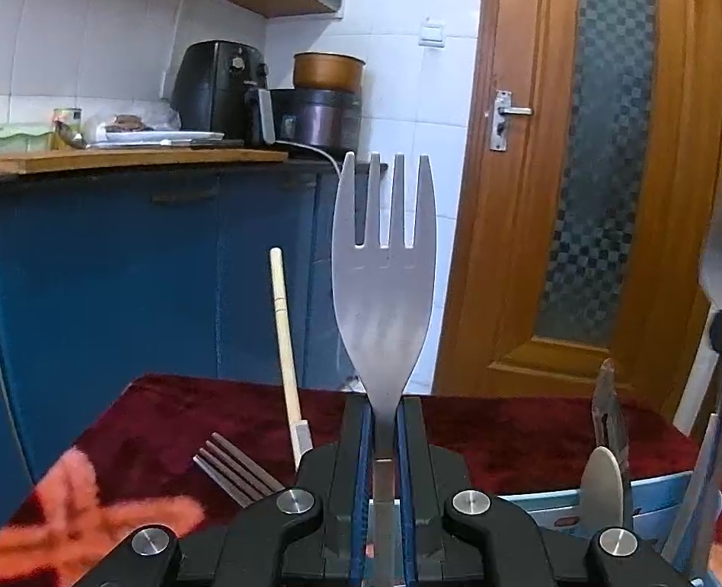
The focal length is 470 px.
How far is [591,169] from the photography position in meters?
1.217

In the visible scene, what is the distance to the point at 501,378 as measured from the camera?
1.433 meters

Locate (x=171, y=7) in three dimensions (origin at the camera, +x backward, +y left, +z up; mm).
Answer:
(-1111, 566, 827)

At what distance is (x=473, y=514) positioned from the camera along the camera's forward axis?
75mm

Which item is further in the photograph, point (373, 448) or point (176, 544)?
point (373, 448)

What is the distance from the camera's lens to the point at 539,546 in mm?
65

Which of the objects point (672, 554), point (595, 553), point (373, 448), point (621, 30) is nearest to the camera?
point (595, 553)

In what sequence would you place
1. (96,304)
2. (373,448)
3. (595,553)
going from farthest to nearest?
1. (96,304)
2. (373,448)
3. (595,553)

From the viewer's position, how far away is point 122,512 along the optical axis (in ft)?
0.844

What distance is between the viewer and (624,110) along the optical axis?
114.1cm

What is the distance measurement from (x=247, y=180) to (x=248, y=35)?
2.953 feet

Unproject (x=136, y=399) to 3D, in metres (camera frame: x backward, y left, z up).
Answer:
(-0.384, 0.203, -0.095)

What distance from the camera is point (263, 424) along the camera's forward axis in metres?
0.382

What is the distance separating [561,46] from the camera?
113.4 centimetres

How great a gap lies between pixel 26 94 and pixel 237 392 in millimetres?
931

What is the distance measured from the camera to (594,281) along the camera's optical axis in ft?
4.250

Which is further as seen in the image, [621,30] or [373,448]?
[621,30]

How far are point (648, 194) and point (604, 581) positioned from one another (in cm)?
142.5

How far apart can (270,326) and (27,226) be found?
0.681m

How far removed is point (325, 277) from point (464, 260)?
1.395 feet

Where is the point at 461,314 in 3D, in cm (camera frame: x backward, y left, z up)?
(-143.2, -31.1, -6.6)

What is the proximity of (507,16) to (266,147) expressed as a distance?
0.793 meters

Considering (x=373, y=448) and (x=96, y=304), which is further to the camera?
(x=96, y=304)
